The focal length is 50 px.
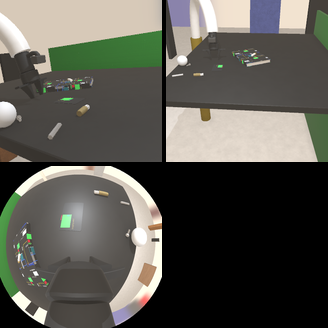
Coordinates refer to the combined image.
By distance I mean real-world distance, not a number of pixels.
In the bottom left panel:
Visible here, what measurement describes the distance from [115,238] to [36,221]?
241 millimetres

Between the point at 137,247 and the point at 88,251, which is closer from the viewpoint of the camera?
the point at 88,251

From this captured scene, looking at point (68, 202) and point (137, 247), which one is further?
point (137, 247)

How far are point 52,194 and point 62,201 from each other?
0.263 feet

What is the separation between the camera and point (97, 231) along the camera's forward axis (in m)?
0.119

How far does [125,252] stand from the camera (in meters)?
0.121

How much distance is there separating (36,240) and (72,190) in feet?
0.662

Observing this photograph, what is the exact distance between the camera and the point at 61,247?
12.2 centimetres

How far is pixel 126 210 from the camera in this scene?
0.365 feet

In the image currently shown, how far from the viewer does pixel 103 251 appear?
0.121 m

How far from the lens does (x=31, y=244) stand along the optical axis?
11.7 cm

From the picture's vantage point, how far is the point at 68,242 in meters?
0.121

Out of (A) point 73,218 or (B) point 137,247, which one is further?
(B) point 137,247

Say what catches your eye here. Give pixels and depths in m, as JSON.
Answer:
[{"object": "ball", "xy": [138, 237], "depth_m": 0.079}, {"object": "plug", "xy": [101, 193], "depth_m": 0.098}, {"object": "book", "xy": [28, 257], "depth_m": 0.105}, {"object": "card", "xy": [71, 217], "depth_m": 0.116}, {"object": "bolt", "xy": [127, 234], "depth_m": 0.108}]

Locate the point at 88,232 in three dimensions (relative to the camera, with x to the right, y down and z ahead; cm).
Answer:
(1.8, -3.3, 11.9)

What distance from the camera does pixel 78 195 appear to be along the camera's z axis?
0.365 ft

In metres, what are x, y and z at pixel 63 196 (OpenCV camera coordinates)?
(-0.055, -0.160, 0.111)

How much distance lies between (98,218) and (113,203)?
0.093 m
